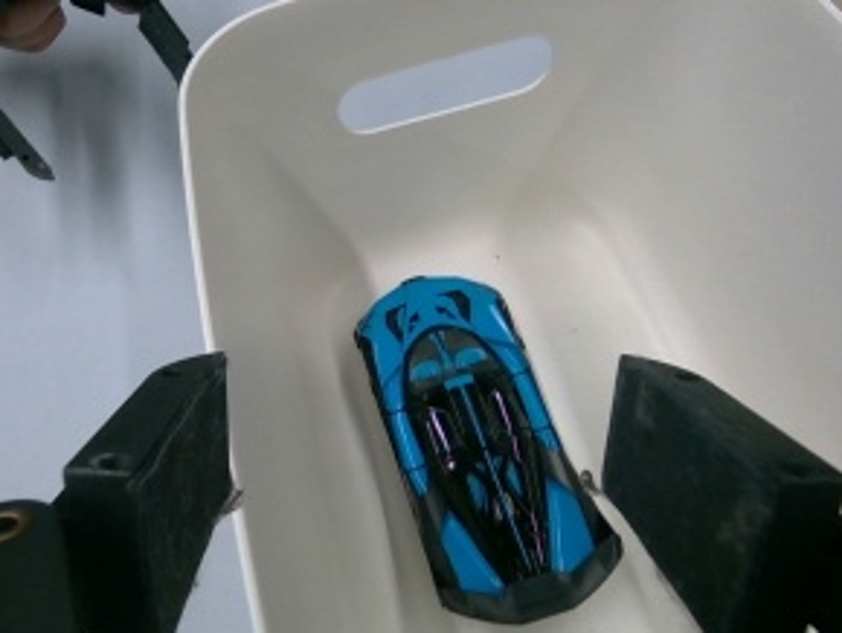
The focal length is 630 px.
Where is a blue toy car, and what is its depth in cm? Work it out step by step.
Pixel: (483, 448)
Edges: (395, 289), (551, 613)
Apparent size = sqrt((551 - 395)**2 + (613 - 289)**2) = 360 px
Physical size ~ 14.7 cm
Depth = focal length * physical size / apparent size = 630 * 14.7 / 360 = 25.7 cm
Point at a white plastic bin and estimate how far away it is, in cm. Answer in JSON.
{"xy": [204, 219], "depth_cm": 17.1}
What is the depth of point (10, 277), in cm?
34.9
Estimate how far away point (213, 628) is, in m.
0.260
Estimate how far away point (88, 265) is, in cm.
34.6
